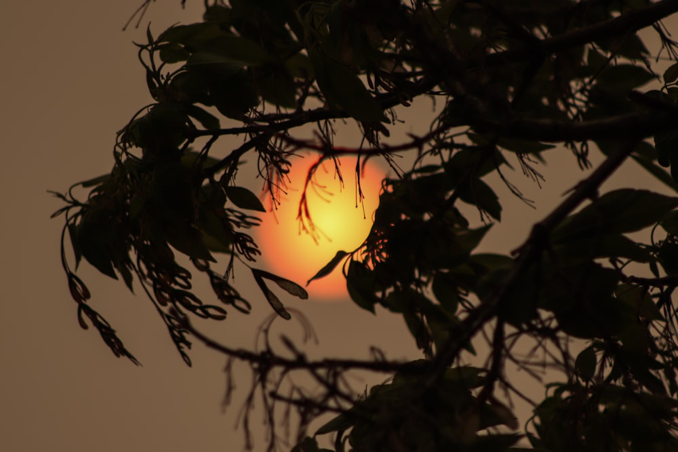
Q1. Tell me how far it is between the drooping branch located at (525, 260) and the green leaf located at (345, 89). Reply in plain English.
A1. In the real scene, the drooping branch located at (525, 260) and the green leaf located at (345, 89) are separated by 11.7 inches, point to point.

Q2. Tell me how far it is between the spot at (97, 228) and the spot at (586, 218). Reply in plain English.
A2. In the real scene, the spot at (97, 228) and the spot at (586, 218) are separated by 26.1 inches, point to point.

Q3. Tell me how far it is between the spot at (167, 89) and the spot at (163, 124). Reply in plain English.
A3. In the real scene, the spot at (167, 89) and the spot at (163, 124) are separated by 2.8 inches, point to point.

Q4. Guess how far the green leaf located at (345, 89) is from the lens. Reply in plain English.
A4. From the viewpoint of this photo, the green leaf located at (345, 89) is 40.0 inches away.

